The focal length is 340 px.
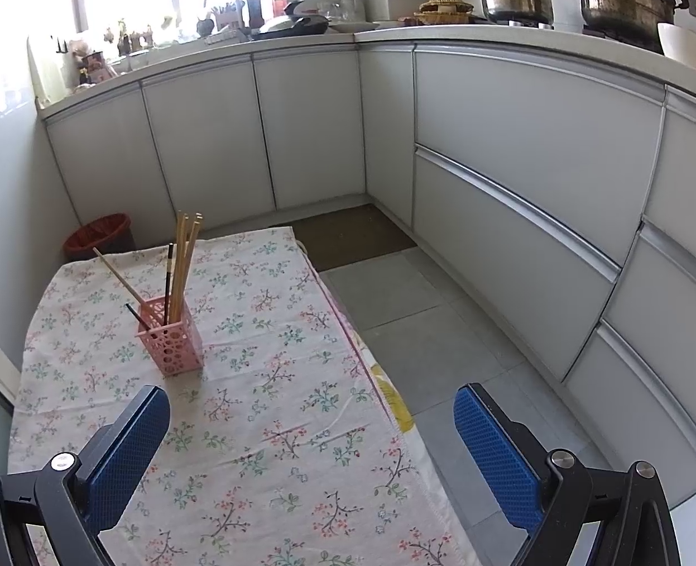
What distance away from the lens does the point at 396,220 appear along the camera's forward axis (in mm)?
1354

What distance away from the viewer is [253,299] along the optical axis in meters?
0.593

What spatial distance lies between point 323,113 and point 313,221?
467 millimetres

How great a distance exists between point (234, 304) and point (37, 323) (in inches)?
18.00

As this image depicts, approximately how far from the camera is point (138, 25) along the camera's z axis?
1.092 metres

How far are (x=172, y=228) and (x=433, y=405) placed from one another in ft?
3.690

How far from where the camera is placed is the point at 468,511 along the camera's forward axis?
0.550 meters

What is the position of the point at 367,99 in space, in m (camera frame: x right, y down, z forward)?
(0.088, -0.698, 1.185)

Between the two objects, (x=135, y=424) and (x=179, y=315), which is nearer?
(x=135, y=424)

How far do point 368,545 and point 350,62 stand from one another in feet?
4.543

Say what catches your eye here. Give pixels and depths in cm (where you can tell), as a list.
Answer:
- dark stick (168, 282)
- grey floor tiles (423, 321): 97.5 cm

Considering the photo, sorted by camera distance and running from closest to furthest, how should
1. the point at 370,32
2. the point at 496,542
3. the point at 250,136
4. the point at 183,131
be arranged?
the point at 496,542 → the point at 370,32 → the point at 183,131 → the point at 250,136

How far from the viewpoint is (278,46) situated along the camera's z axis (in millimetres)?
981

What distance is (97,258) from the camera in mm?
670

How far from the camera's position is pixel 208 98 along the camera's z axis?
100.0cm

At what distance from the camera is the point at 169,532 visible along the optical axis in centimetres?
27.4

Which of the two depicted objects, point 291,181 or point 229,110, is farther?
point 291,181

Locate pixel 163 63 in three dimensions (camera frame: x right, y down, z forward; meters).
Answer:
(-0.594, -0.744, 0.854)
